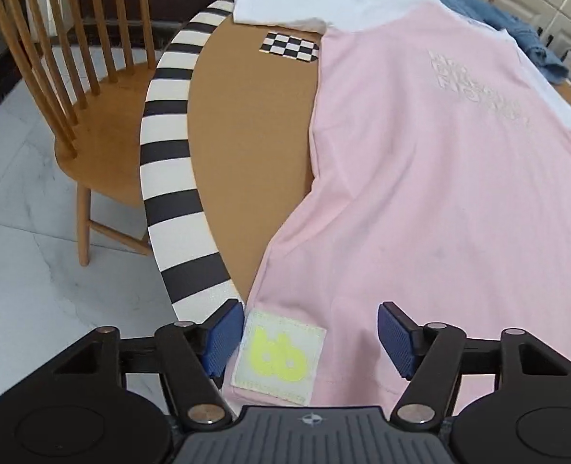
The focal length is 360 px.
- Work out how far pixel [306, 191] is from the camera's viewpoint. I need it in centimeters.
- Roughly 22.3 cm.
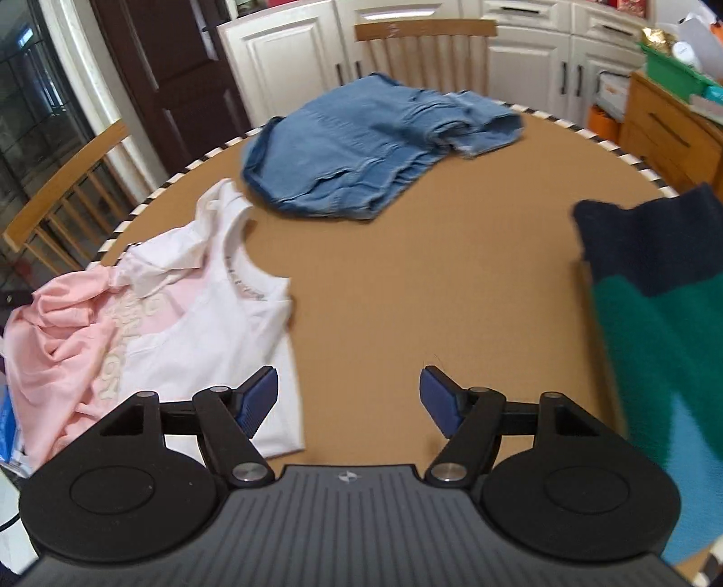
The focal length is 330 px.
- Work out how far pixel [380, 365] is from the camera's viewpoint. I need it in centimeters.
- Roughly 22.4 cm.
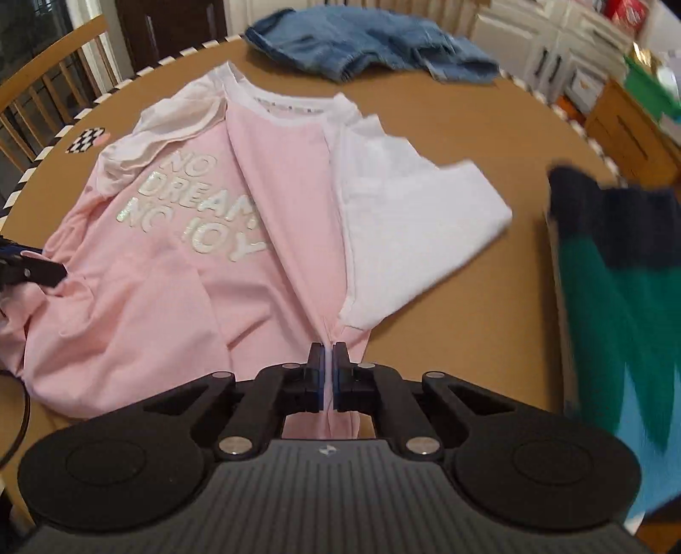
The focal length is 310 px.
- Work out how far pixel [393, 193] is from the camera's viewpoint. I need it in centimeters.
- Roughly 23.3 cm.
